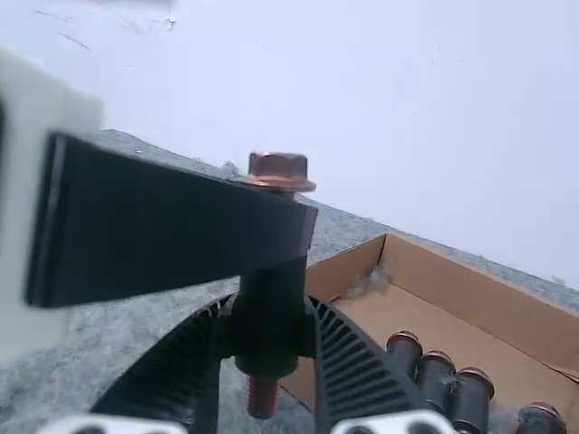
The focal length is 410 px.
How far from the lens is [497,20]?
0.367 metres

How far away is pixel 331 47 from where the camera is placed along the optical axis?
0.451m

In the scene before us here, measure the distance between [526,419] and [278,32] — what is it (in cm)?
44.2

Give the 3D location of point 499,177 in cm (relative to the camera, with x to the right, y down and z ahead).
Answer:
(19.6, -3.9, 39.8)

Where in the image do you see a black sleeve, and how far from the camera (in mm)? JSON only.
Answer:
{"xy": [269, 316], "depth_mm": 116}

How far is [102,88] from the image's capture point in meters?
0.661

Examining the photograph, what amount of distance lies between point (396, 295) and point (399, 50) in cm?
25.0

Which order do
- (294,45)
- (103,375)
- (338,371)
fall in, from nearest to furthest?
(338,371) → (103,375) → (294,45)

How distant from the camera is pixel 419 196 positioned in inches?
17.43

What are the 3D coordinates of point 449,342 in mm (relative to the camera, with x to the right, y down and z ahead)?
(102, 84, 277)

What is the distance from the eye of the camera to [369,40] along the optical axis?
1.402 ft

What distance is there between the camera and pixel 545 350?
0.270 metres

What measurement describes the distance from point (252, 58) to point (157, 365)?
475mm

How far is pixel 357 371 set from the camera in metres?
0.092

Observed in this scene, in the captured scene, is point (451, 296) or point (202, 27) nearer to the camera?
point (451, 296)

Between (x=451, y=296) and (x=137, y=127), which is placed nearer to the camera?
(x=451, y=296)

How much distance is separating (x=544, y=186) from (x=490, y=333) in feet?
0.556

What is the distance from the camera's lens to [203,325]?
10.8cm
